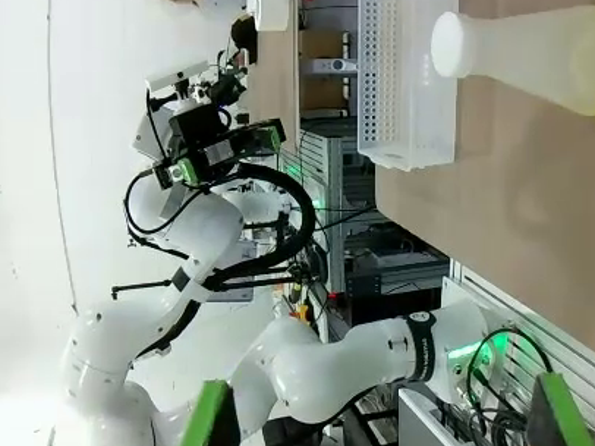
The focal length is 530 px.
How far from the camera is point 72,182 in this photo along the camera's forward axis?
478.3cm

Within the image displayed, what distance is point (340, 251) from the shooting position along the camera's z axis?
1954mm

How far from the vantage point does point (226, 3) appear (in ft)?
15.800

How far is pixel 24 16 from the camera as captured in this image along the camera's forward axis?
14.245 feet

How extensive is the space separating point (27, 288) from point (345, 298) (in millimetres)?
4024

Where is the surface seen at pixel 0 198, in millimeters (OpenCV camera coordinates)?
(-2899, -256, 4611)

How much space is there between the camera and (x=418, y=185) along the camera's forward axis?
2.728 feet

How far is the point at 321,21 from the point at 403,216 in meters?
3.148

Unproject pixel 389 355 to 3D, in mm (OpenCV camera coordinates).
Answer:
(148, 218, 844)

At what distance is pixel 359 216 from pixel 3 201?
13.348 feet

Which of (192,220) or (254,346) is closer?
(192,220)

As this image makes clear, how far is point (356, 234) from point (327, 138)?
61.1cm

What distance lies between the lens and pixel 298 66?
1721 millimetres

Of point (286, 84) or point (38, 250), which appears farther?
point (38, 250)

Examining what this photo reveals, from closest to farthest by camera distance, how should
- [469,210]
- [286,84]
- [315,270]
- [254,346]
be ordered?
[469,210]
[254,346]
[286,84]
[315,270]

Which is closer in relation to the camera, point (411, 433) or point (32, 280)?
point (411, 433)

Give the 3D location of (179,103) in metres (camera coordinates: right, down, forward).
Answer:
(-0.148, -0.147, 0.636)

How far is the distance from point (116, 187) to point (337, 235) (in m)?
3.551

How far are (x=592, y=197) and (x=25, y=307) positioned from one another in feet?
17.728

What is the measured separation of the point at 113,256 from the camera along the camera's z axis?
16.481ft

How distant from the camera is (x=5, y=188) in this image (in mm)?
4608

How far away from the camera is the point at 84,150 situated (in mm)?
4756

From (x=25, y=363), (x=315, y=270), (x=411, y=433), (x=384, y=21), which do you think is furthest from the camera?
(x=25, y=363)
